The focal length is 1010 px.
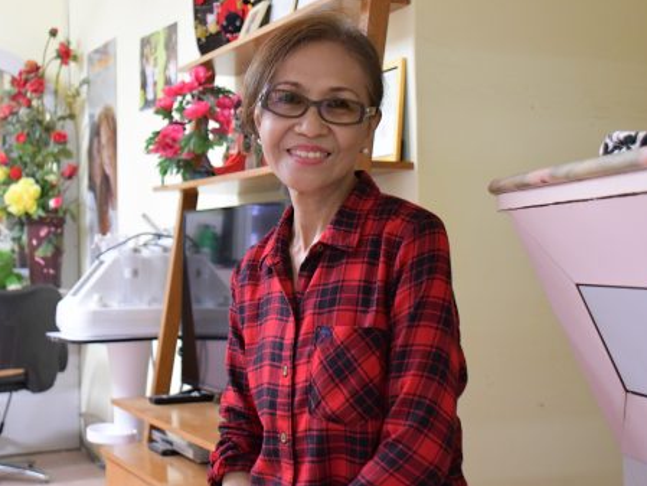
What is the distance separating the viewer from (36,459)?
5258mm

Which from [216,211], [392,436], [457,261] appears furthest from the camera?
[216,211]

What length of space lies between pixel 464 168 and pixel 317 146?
3.77ft

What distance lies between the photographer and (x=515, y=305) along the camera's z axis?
8.22 ft

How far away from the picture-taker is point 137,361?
3735 mm

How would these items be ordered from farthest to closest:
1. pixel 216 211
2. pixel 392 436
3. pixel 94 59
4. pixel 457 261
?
1. pixel 94 59
2. pixel 216 211
3. pixel 457 261
4. pixel 392 436

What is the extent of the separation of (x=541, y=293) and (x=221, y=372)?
998 millimetres

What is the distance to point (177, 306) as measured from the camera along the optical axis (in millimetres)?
3281

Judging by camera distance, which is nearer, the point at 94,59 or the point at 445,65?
the point at 445,65

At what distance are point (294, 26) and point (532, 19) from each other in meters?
1.29

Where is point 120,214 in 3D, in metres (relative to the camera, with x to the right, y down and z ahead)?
(-0.96, -0.14, 4.77)

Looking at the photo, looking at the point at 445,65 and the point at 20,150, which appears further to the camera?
the point at 20,150

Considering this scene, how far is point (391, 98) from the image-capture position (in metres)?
2.46

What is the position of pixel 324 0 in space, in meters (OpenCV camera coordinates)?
(0.00, -0.56, 2.34)

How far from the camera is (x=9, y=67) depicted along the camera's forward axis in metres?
5.53

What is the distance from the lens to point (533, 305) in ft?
8.31

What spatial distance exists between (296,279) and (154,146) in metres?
1.93

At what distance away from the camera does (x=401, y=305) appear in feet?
4.15

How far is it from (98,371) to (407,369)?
13.6 feet

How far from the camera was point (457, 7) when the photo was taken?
245cm

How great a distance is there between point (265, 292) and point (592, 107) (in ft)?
4.81

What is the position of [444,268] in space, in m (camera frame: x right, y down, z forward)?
(0.15, 0.03, 1.28)
